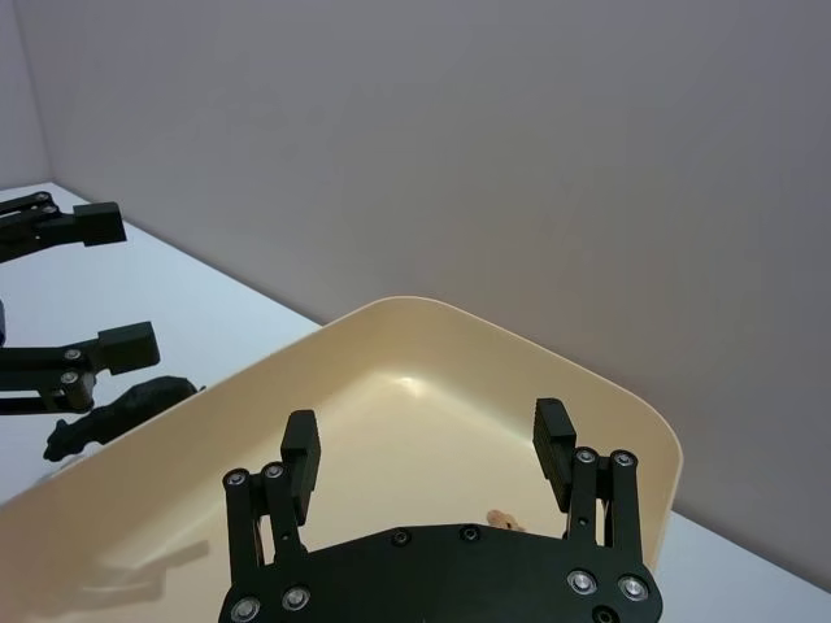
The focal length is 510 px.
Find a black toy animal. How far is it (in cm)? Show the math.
Position in the image: (125, 409)
Endpoints: (44, 449), (191, 382)
Apparent span = sqrt((191 - 44)**2 + (449 - 382)**2) = 162 px
True span ~ 10.2 cm
Distance = focal length * true span / apparent span = 510 * 10.2 / 162 = 32.1 cm
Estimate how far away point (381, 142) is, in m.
0.393
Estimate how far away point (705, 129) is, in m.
0.266
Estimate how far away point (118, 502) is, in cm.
27.4
